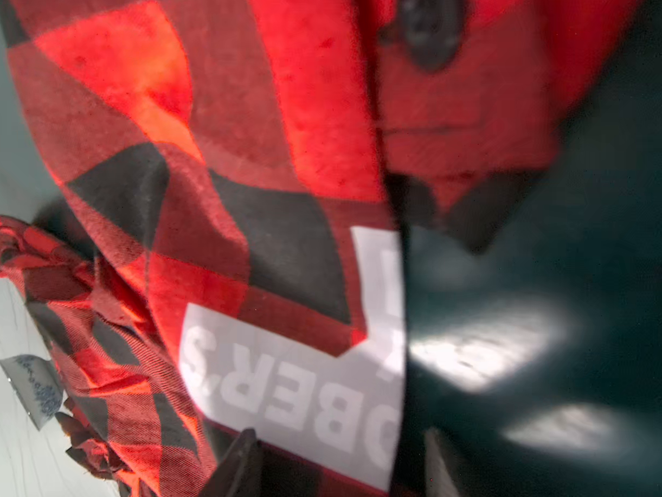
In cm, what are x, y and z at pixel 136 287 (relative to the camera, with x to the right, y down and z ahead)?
(-7.0, 1.3, 13.2)

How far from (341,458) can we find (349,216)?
5.6 cm

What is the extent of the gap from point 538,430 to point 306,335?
5.4 centimetres

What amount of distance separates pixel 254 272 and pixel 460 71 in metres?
0.065

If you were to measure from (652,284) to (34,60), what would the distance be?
0.452 feet

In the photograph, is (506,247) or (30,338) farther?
(30,338)

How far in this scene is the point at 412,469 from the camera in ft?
0.315

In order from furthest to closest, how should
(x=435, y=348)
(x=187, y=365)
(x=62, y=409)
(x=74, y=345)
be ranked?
(x=62, y=409), (x=74, y=345), (x=187, y=365), (x=435, y=348)

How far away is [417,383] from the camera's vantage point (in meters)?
0.091

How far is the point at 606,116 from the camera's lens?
0.160ft

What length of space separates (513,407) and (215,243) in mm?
79

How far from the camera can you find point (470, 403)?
83 millimetres

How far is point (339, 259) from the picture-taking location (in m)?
0.081

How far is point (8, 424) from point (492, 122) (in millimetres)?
910

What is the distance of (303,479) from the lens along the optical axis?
0.307 feet

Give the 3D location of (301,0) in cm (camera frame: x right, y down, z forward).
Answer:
(-0.5, -3.7, 5.7)

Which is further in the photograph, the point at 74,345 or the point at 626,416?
the point at 74,345

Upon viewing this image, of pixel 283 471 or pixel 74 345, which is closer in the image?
pixel 283 471

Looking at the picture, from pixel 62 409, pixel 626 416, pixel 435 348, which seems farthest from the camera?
pixel 62 409

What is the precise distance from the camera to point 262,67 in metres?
0.064

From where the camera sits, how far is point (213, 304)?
3.99 inches

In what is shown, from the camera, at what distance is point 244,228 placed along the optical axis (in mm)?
91

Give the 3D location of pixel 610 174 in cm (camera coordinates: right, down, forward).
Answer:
(3.9, -1.0, 5.1)
